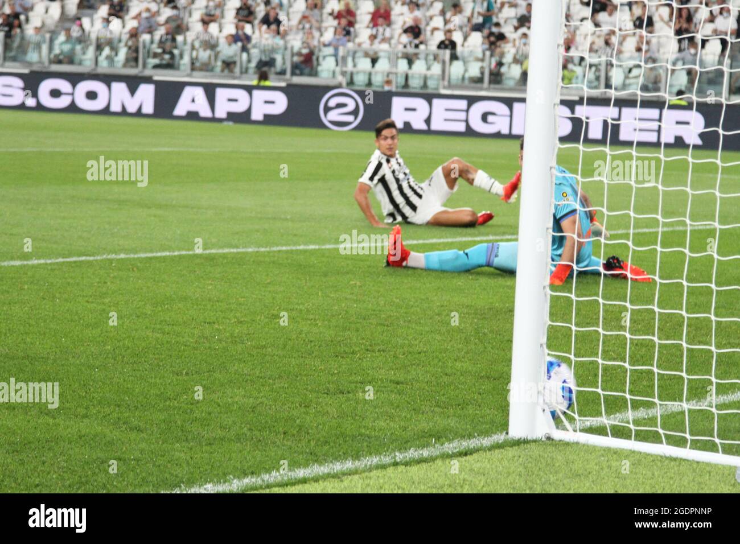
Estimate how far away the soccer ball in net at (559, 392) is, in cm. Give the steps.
Edges: (556, 358), (553, 420)
Physical span ~ 25.1 cm
Span in the image = sqrt((556 - 553)**2 + (420 - 358)**2) = 62 px
Focal length ~ 1000 px
Depth = focal length * physical span / span in the image = 1000 * 25.1 / 62 = 404.8 cm
